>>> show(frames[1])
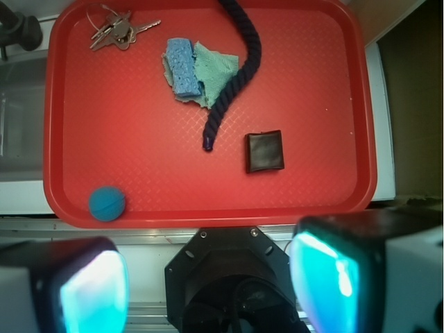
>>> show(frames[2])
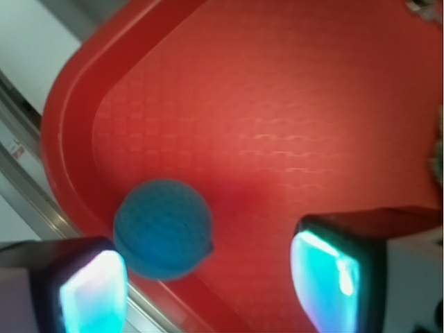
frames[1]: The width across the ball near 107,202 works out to 37 mm.
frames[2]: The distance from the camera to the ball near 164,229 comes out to 78 mm.
